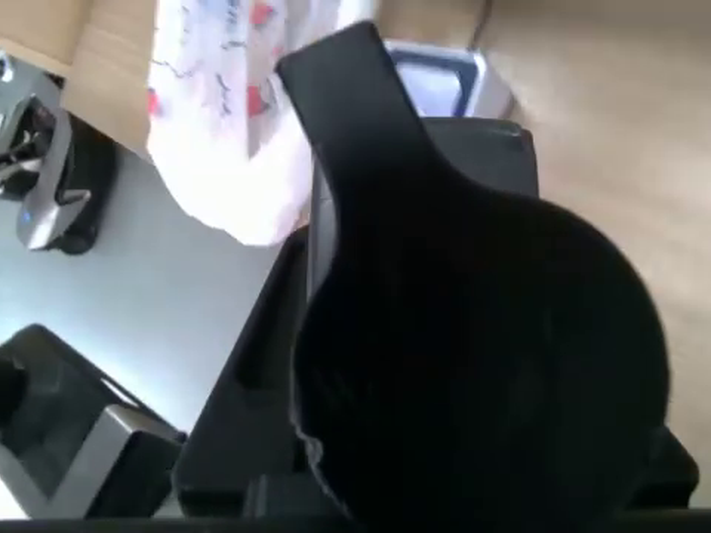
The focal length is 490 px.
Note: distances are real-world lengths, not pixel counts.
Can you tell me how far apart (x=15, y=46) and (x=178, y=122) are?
0.477 meters

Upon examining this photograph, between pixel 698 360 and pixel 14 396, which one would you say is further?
pixel 14 396

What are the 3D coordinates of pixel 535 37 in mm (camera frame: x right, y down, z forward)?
(151, -192, 399)

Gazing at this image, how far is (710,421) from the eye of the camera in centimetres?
31.5

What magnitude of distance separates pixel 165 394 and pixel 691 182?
64.72 inches

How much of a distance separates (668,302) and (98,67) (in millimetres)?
798

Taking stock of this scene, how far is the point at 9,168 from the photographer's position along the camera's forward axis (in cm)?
180.7

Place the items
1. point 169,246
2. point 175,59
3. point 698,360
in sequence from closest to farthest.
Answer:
point 698,360 → point 175,59 → point 169,246

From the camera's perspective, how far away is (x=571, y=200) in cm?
37.1

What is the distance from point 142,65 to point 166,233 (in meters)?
1.130

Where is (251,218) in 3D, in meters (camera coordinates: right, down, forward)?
(-0.097, -0.045, 0.447)

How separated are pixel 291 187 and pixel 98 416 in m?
0.329

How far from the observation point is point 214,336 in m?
1.552

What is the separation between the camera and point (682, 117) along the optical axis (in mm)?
340

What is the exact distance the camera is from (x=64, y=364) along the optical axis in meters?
0.552

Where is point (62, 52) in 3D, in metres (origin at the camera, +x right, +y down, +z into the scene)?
(-0.470, -0.345, 0.761)

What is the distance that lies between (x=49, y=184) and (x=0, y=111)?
0.796 meters

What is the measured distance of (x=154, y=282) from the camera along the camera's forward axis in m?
1.721

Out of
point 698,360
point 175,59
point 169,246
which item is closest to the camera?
point 698,360

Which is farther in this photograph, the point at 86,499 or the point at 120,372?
the point at 120,372

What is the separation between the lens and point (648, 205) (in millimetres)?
345

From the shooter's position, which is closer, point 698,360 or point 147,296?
point 698,360

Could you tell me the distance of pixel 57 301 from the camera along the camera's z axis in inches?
79.77
